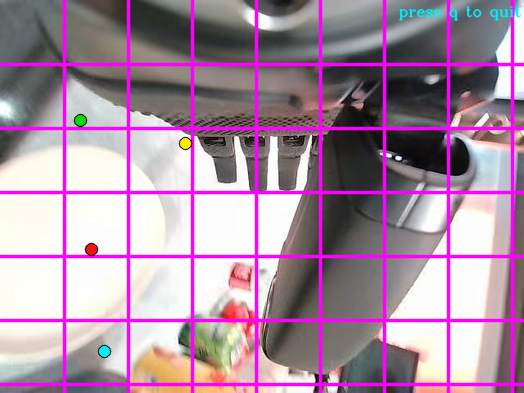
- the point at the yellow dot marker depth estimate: 372 millimetres
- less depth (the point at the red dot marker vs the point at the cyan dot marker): the point at the red dot marker
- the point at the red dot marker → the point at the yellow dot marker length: 190 millimetres
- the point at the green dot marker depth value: 237 millimetres
